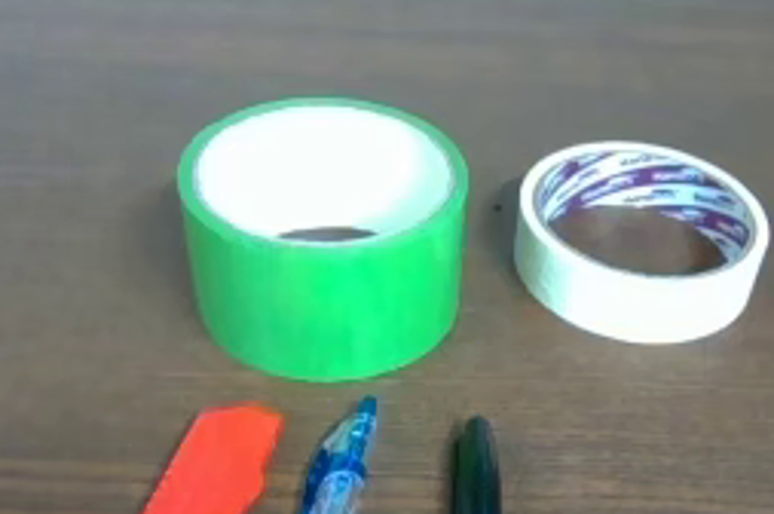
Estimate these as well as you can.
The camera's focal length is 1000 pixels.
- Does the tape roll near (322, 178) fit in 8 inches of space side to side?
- Yes
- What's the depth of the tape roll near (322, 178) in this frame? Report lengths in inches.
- It's roughly 14.1 inches from the lens.
